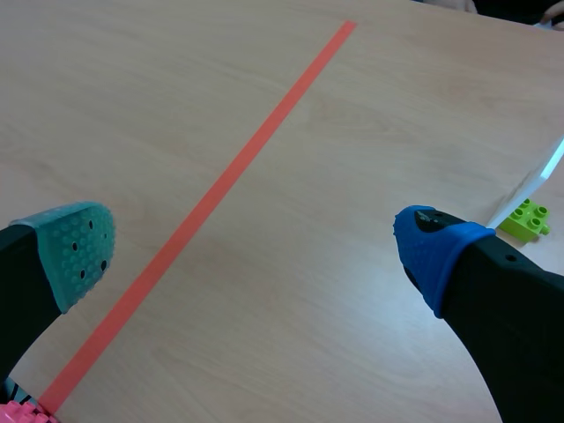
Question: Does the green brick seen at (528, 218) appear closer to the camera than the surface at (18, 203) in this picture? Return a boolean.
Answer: true

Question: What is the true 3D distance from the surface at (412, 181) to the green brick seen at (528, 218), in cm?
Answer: 11.4

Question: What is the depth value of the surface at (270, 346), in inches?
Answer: 11.7

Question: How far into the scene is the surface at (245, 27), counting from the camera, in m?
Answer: 0.549

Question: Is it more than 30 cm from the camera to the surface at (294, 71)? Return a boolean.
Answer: true

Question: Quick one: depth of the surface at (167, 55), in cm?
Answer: 52.4

